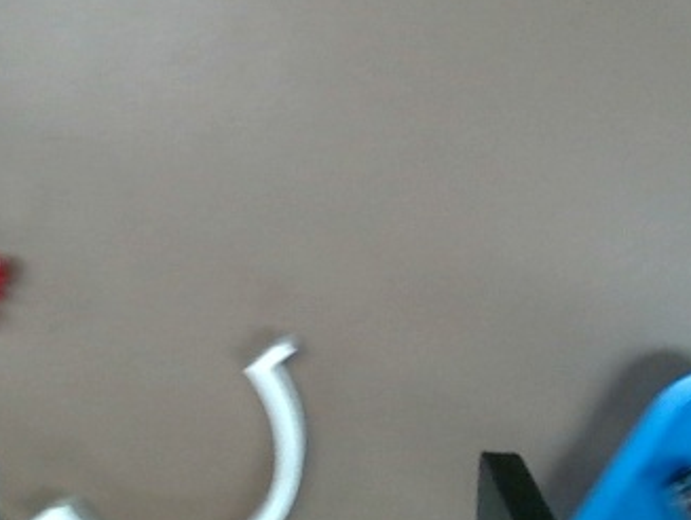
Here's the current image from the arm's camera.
[request] does the camera sit more than 25 centimetres from the point at column 503, row 254
Return a boolean.
[reply] True
[request] Tell me the distance from the viewpoint to the point at column 660, row 275.
[reply] 50.2 centimetres.
[request] The point at column 539, row 170 — depth?
[reply] 49.5 centimetres.
[request] What depth would a depth sensor at the camera report for the point at column 584, row 94?
[reply] 48.9 centimetres.
[request] Guess how far the point at column 332, row 390 is from the lens.
[reply] 51.4 centimetres.
[request] From where this photo was taken, how far away is the point at column 649, row 5?
[reply] 48.2 centimetres.
